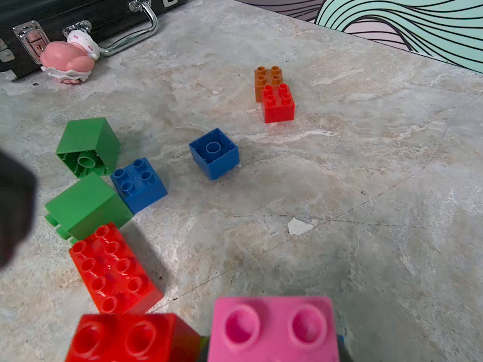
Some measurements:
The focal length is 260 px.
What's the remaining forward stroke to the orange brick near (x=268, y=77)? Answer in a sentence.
For the fingertips to be even with the orange brick near (x=268, y=77), the arm must advance 10.3 inches.
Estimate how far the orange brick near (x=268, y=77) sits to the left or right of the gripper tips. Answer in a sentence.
To be in line with the orange brick near (x=268, y=77), the fingertips should slide 0.1 inches left.
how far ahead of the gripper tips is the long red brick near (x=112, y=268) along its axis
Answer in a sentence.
Looking down the gripper's axis, the fingertips are behind the long red brick near (x=112, y=268) by 2.8 inches.
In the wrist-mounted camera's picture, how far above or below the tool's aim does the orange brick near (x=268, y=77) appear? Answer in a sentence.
To line the gripper up with the orange brick near (x=268, y=77) in its own frame, it must move 2.5 inches up.
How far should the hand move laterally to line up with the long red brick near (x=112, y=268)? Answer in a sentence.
The lateral move that lines the hand up with the long red brick near (x=112, y=268) is 4.2 inches left.
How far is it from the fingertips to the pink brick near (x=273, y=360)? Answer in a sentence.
The straight-line distance between the gripper tips and the pink brick near (x=273, y=360) is 1.5 inches.
